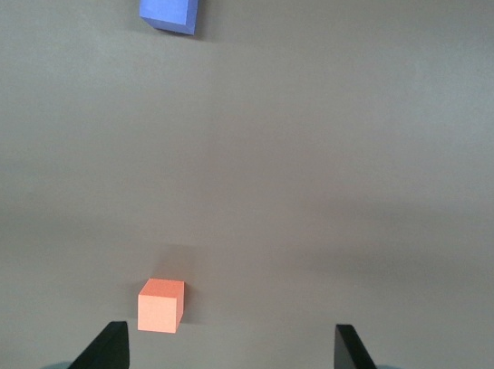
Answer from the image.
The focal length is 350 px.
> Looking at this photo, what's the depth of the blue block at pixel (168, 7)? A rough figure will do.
Somewhere near 435 millimetres.
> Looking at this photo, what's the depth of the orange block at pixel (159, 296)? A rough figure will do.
Somewhere near 547 millimetres.
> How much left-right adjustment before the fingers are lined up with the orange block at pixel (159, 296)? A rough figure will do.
That's 139 millimetres to the left.
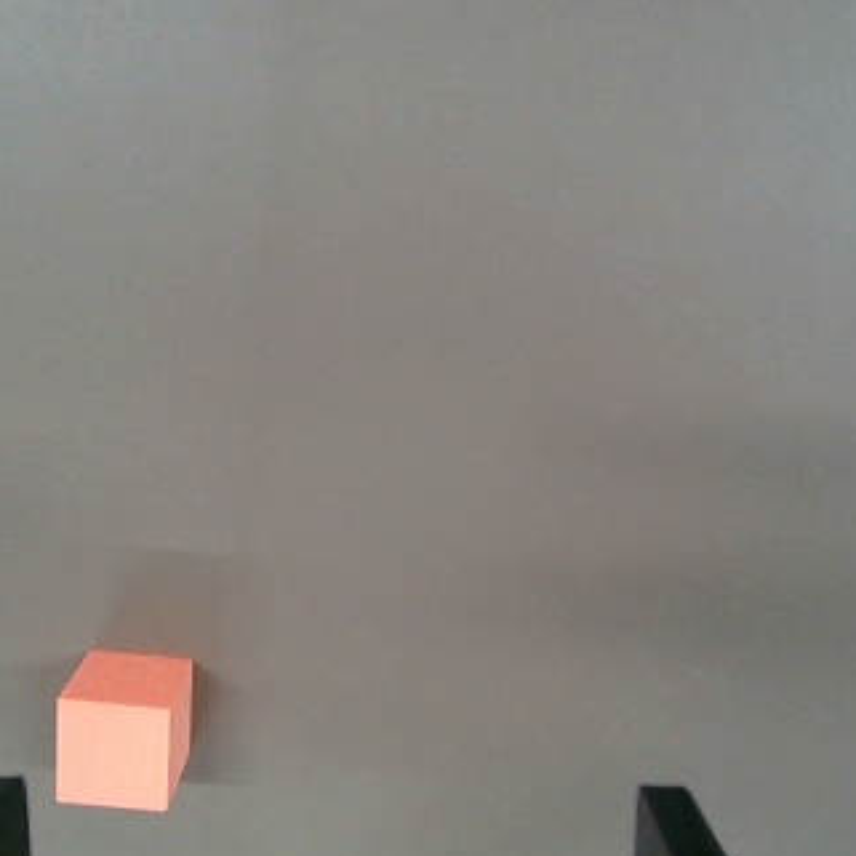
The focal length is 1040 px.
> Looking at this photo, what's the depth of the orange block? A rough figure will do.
Somewhere near 548 millimetres.
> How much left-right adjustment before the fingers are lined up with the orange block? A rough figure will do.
That's 136 millimetres to the left.
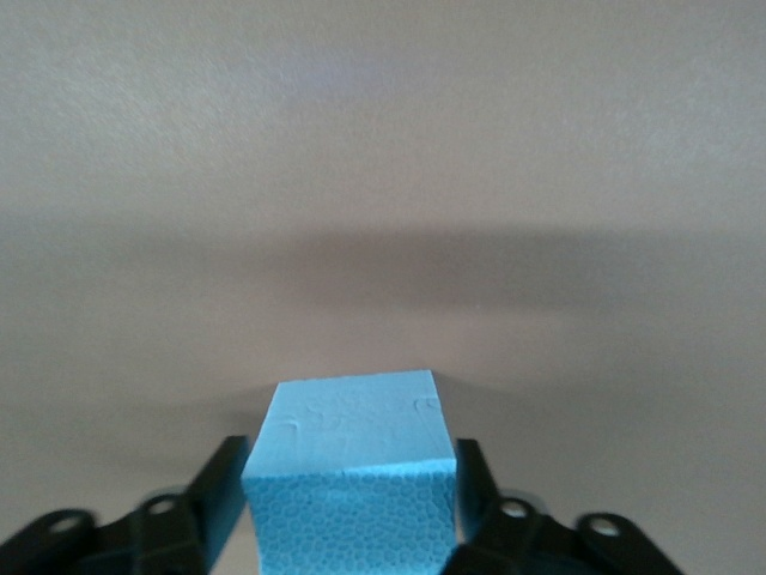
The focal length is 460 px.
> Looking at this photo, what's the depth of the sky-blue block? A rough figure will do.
Somewhere near 127 millimetres.
